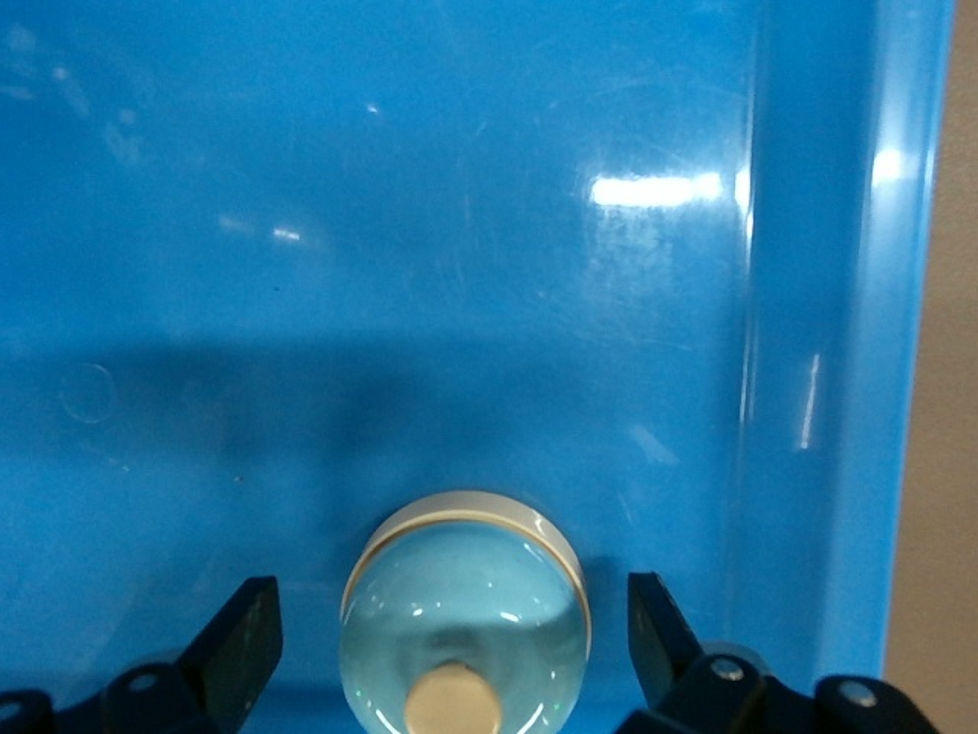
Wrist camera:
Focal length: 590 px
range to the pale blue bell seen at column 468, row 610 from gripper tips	3.8 centimetres
